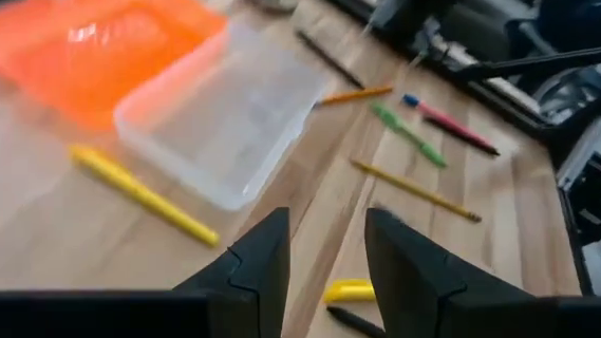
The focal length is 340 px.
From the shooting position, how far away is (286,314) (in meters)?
0.268

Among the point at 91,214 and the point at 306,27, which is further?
the point at 306,27

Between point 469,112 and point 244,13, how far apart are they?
1.386 feet

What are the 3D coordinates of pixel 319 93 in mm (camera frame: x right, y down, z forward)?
(25, -102, 460)

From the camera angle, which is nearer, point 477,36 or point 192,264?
point 192,264

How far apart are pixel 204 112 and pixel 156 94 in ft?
0.177

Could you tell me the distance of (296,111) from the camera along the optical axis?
1.369 ft

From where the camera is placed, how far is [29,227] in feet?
0.761

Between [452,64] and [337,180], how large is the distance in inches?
16.56

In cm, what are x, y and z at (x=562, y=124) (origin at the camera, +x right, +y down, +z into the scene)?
(47.9, -8.2, 61.8)

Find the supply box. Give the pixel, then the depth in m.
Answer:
(225, 121), 0.361 m

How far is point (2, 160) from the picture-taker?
251mm

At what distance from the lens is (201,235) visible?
0.899 feet

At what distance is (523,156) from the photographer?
594 millimetres

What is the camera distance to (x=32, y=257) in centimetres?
22.3

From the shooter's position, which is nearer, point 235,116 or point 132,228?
point 132,228

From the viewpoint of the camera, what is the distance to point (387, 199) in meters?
0.391

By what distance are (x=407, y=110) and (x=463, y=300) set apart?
19.81 inches
